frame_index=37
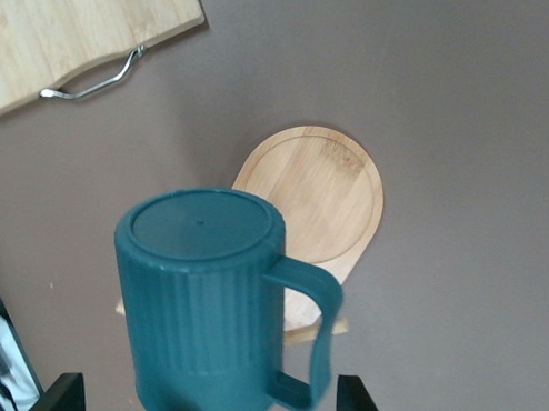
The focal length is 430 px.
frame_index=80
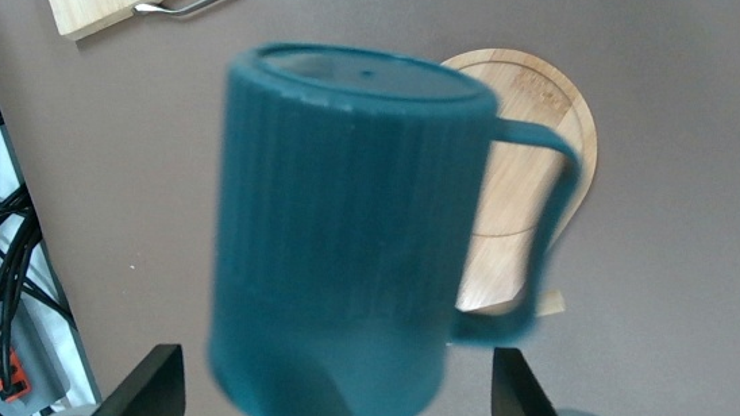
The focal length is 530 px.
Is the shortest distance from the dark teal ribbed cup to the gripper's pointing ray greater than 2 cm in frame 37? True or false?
true
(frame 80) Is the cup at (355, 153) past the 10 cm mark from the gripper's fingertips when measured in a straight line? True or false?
false
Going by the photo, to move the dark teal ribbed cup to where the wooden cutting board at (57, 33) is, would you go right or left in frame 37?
left
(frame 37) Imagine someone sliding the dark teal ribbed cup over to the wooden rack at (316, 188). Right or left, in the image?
right
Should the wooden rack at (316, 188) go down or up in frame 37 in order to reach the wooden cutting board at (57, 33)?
up
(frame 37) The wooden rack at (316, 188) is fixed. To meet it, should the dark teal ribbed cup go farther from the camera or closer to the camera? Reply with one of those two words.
farther
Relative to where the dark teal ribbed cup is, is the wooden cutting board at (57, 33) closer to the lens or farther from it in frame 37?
farther
